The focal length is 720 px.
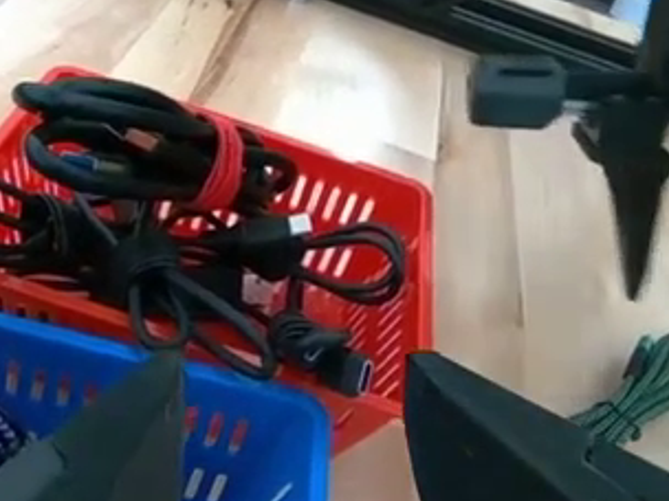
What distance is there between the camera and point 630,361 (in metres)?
0.342

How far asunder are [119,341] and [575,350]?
225mm

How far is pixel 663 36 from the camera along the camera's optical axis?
27.1cm

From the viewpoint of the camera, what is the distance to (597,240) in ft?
1.354

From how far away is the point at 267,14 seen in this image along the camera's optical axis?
0.487 metres

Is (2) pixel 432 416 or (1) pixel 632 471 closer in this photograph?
(1) pixel 632 471

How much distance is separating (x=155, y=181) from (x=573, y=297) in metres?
0.243

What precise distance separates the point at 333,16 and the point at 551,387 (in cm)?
31.8

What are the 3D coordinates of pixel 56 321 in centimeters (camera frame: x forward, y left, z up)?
(18.5, 7.6, -1.9)

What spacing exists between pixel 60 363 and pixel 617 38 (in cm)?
58.3

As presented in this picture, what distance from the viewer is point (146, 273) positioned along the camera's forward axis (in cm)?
18.6

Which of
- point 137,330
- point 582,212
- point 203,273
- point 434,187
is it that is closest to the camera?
point 137,330

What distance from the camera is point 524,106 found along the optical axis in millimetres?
280

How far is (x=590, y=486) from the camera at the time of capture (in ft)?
0.225

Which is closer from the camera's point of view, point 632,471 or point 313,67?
point 632,471

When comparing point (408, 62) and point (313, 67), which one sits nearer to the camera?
point (313, 67)

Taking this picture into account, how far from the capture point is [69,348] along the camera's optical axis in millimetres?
173

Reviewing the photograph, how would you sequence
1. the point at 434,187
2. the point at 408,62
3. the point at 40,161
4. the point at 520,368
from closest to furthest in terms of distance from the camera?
the point at 40,161
the point at 520,368
the point at 434,187
the point at 408,62

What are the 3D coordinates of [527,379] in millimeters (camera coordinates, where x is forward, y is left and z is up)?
(312, -79, -54)

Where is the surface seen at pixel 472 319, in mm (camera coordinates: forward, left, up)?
(328, -60, -31)

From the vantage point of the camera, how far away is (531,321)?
1.120 ft

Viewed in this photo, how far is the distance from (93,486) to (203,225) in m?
0.180

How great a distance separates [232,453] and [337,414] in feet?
0.104
